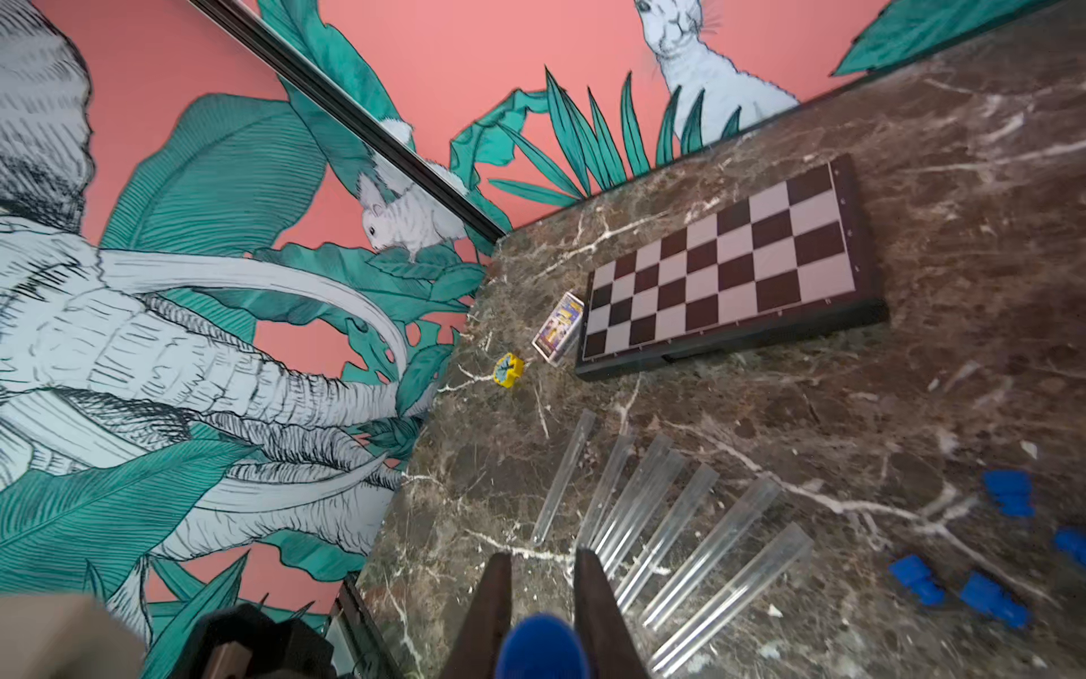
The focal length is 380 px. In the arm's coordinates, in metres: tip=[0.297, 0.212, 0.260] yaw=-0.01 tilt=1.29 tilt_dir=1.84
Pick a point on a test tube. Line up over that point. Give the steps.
Test tube: pixel (586, 422)
Spot straight below the gripper: (821, 649)
Error right in the picture ≈ -0.153 m
Error up in the picture ≈ 0.203 m
Picture right, in the arm's axes = (cos(yaw), sin(yaw)) = (cos(-0.01), sin(-0.01)) = (1.000, -0.010)
Picture up, in the arm's axes = (-sin(yaw), cos(yaw)) = (0.010, 1.000)
Move = error right × picture right + error up × picture up = -0.153 × (1.000, -0.010) + 0.203 × (0.010, 1.000) = (-0.151, 0.205) m
New position = tip + move = (0.297, 0.212) + (-0.151, 0.205) = (0.146, 0.417) m
Length of the move = √((-0.151)² + 0.205²) = 0.255 m
Lined up before the move (within 0.02 m)? 0.255 ≥ 0.02, so no
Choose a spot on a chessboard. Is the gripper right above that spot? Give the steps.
Chessboard: pixel (767, 274)
Spot straight below the gripper: (821, 649)
Error right in the picture ≈ 0.071 m (measured in the arm's xy plane; from this camera angle, the point appears left of the landing spot)
Error up in the picture ≈ 0.237 m
Picture right, in the arm's axes = (cos(yaw), sin(yaw)) = (cos(-0.01), sin(-0.01)) = (1.000, -0.010)
Picture up, in the arm's axes = (-sin(yaw), cos(yaw)) = (0.010, 1.000)
Move = error right × picture right + error up × picture up = 0.071 × (1.000, -0.010) + 0.237 × (0.010, 1.000) = (0.073, 0.236) m
New position = tip + move = (0.297, 0.212) + (0.073, 0.236) = (0.370, 0.448) m
Length of the move = √(0.073² + 0.236²) = 0.247 m
Lined up (within 0.02 m)? 0.247 ≥ 0.02, so no
